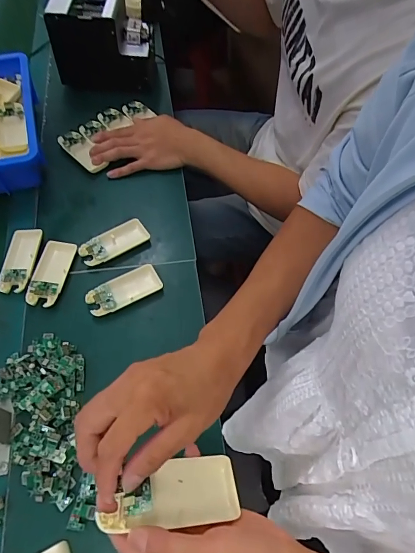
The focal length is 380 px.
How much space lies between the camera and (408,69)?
0.635 feet

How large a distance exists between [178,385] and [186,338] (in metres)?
0.28

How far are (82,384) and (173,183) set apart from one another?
380mm

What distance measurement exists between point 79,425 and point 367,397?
185 mm

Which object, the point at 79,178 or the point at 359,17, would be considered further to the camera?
the point at 79,178

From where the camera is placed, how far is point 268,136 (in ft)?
2.70

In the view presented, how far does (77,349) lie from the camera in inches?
20.46

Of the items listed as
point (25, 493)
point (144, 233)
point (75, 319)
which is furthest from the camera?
point (144, 233)

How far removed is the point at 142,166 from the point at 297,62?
0.32 meters

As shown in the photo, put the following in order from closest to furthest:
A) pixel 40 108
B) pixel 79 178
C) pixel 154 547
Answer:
pixel 154 547, pixel 79 178, pixel 40 108

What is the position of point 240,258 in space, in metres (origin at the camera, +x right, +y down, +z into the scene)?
(0.077, -0.042, 0.893)

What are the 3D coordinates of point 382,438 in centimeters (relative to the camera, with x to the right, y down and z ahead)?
(8.5, 7.9, 18.9)

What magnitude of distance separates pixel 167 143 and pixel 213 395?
53.2cm

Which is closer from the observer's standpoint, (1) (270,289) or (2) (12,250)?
(1) (270,289)

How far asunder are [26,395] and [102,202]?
326 millimetres

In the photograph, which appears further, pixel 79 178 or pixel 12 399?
pixel 79 178

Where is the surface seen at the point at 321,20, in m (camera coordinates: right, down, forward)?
(0.157, -0.352, 0.517)

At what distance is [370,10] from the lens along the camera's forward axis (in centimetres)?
43.1

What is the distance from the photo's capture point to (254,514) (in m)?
0.30

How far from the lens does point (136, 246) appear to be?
1.974 ft

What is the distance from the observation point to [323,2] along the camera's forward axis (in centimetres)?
50.2

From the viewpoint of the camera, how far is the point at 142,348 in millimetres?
536

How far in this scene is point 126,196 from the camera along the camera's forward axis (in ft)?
2.19
